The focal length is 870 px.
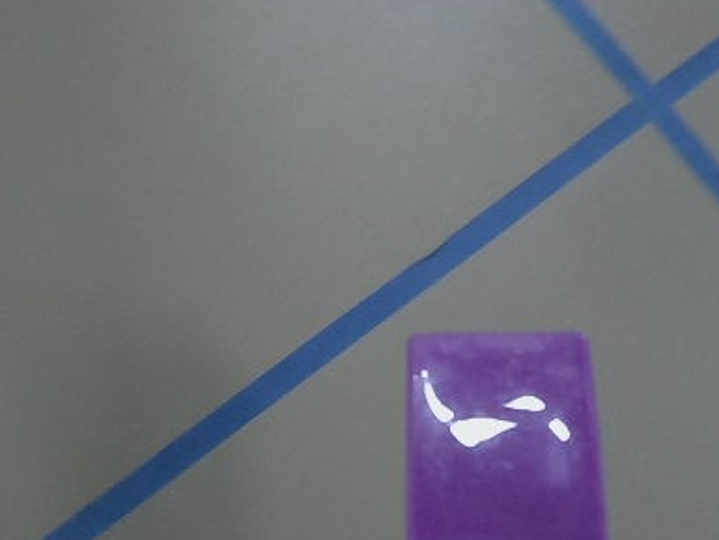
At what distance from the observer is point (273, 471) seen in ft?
0.93

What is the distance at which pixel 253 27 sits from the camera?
318 mm

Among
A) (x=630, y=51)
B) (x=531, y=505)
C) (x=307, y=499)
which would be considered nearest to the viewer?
(x=531, y=505)

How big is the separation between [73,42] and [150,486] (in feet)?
0.52

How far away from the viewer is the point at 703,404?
27.9 centimetres

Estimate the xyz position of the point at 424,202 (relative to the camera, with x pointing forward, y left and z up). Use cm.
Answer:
(30.0, -2.3, 2.3)

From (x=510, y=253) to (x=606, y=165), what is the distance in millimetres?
47

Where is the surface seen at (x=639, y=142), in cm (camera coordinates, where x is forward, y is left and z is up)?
(29.9, -9.9, 4.5)

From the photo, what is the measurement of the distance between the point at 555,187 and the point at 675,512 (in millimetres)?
116

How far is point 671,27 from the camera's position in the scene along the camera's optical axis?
0.31 metres

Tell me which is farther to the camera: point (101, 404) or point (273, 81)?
point (273, 81)

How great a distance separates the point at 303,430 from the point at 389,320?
0.05m

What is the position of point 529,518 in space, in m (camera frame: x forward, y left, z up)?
(0.140, -0.028, -0.041)

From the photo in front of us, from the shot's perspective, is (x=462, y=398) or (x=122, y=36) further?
(x=122, y=36)

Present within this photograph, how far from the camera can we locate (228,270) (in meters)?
0.30

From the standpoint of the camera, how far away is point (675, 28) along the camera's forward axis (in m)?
0.31

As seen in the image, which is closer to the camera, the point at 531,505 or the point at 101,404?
the point at 531,505

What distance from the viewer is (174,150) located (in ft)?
1.02

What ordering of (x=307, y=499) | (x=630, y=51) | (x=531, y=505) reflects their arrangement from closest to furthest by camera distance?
(x=531, y=505) → (x=307, y=499) → (x=630, y=51)

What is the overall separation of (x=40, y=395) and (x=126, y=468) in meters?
0.04

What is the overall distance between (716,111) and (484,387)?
0.20 m

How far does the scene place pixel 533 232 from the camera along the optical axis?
29.5 cm

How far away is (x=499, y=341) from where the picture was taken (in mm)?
151
